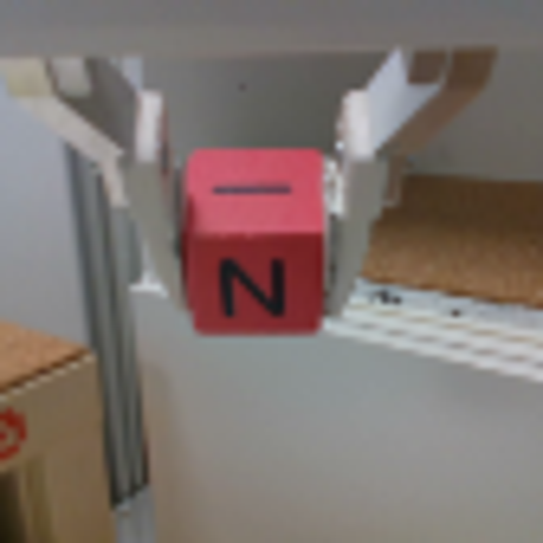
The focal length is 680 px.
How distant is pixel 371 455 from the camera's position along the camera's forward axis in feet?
1.07

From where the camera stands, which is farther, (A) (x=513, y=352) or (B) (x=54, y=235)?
(B) (x=54, y=235)

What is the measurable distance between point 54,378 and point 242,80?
0.851 feet

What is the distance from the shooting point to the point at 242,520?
39.1 centimetres

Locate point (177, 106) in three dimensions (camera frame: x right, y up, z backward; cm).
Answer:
(-7.7, 12.8, -52.6)

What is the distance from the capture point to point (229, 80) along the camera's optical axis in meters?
0.50

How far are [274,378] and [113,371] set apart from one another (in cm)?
48.6

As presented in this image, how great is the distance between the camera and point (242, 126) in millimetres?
503

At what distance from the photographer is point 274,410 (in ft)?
1.17

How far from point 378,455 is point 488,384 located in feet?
0.23

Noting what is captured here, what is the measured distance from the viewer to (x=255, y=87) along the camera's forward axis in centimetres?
49.5

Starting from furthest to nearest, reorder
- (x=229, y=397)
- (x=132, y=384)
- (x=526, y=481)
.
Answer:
(x=132, y=384)
(x=229, y=397)
(x=526, y=481)

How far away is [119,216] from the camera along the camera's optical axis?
0.72 metres

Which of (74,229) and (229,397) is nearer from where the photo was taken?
(229,397)

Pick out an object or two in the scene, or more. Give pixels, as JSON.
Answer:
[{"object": "pink block", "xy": [255, 255]}]

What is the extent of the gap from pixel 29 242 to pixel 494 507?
20.60 inches

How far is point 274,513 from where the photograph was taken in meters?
0.37

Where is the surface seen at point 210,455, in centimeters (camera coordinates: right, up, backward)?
(-3.9, -10.7, -39.6)
